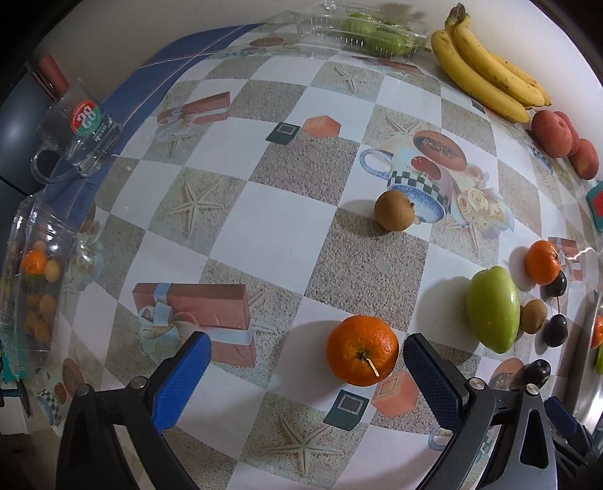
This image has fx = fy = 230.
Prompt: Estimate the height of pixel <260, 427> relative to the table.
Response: Pixel <260, 427> is 0 mm above the table.

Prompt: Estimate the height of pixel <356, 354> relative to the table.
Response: Measured up from the table, pixel <356, 354> is at 28 mm.

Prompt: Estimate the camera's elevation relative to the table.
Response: The camera is 132 mm above the table.

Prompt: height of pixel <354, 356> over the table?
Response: Pixel <354, 356> is 27 mm above the table.

